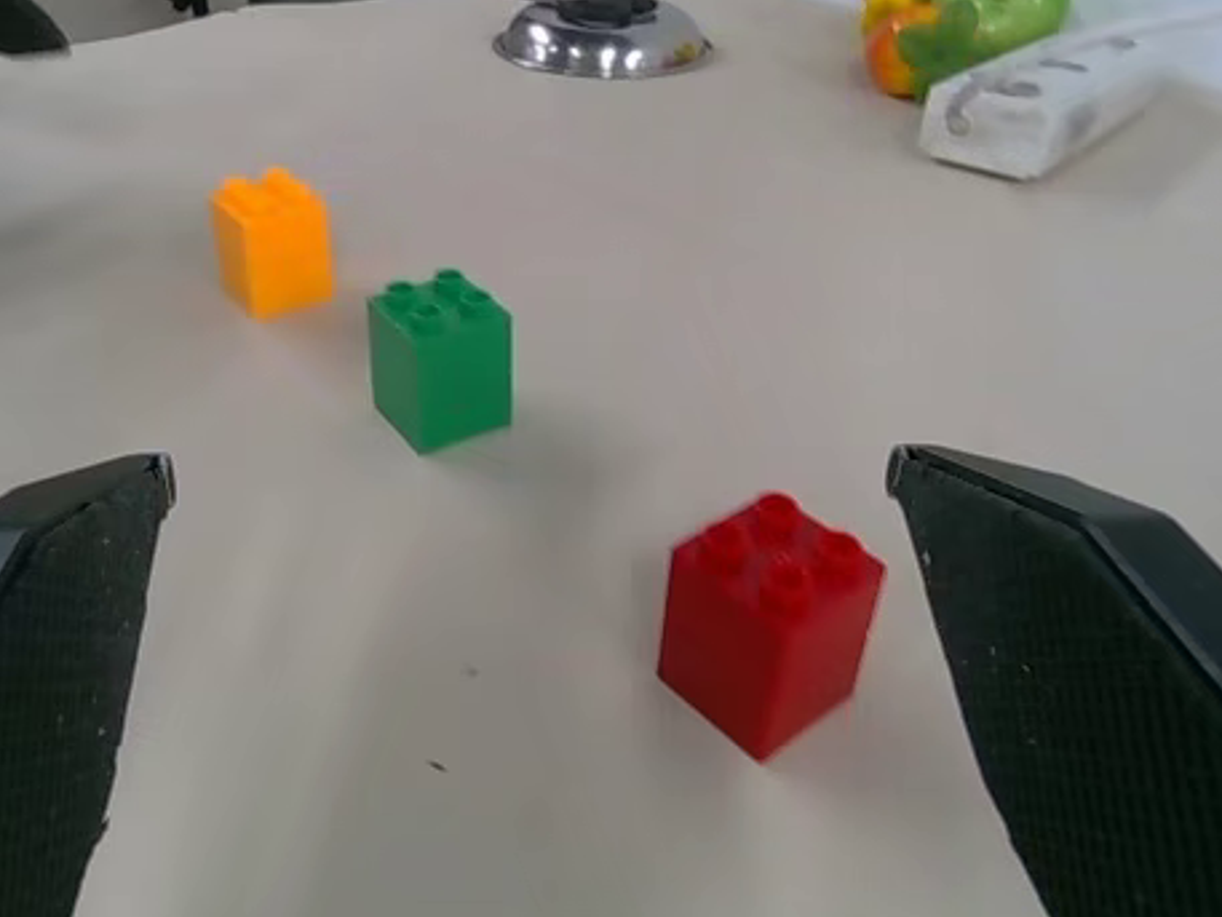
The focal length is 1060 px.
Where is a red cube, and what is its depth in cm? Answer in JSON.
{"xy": [771, 624], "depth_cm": 20.5}
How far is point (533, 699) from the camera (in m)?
0.232
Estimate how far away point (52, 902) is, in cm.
7.3
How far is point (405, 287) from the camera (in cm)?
31.6
